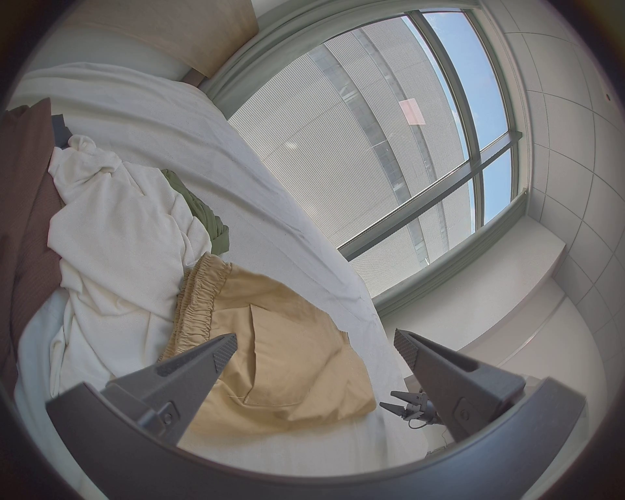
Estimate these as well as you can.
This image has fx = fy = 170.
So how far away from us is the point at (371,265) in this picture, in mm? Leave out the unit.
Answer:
1558
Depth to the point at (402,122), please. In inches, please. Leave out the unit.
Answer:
38.0
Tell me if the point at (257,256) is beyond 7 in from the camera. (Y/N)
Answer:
Y.
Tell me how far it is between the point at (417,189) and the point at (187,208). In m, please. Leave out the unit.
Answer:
1.615
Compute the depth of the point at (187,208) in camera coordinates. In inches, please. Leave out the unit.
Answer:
7.8
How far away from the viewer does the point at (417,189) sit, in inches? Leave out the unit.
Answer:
50.6
